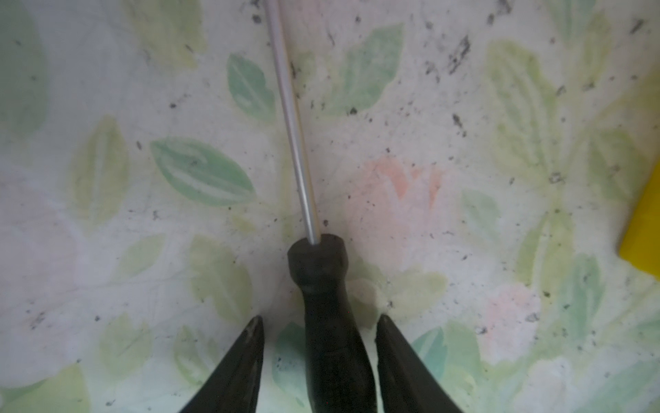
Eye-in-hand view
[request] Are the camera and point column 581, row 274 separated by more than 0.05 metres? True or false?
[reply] True.
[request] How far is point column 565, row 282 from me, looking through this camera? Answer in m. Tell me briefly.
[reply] Maybe 0.104 metres.
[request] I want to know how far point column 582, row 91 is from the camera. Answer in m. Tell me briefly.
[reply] I'd estimate 0.089 metres.
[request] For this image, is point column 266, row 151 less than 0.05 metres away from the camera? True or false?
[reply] False.
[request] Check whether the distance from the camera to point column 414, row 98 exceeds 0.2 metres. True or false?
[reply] False.
